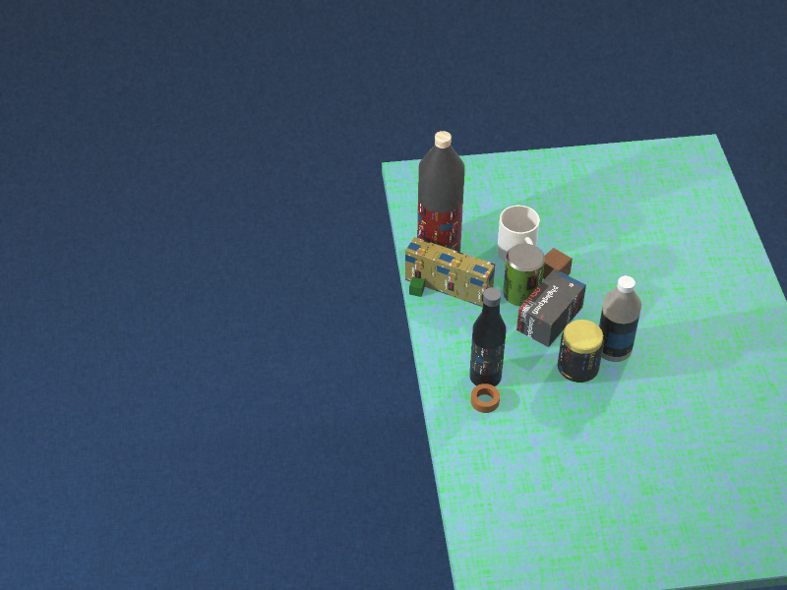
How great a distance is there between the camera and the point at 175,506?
10.685ft

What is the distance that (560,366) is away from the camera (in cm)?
252.1

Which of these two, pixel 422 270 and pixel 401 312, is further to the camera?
pixel 401 312

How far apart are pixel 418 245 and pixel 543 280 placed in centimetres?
25.2

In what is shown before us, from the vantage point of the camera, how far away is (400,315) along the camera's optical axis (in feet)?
12.005

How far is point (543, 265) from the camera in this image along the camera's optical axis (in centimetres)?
258.3

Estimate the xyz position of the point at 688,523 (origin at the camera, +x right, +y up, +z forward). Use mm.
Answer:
(505, -392, 2322)

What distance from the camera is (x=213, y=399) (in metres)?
3.470

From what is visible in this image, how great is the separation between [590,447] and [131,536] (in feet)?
4.198

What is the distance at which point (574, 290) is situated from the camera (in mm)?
2587

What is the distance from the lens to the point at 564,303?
8.417 ft

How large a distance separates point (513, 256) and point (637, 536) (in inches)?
23.28

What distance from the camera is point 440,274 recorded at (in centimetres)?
263.4

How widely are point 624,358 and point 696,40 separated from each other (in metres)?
2.190

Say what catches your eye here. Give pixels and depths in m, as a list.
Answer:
- bottle (488, 341): 2.412 m

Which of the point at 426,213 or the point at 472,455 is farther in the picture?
the point at 426,213

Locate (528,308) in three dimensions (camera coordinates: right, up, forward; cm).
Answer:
(25.5, -2.5, 255.7)

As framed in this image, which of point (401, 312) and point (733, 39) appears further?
point (733, 39)
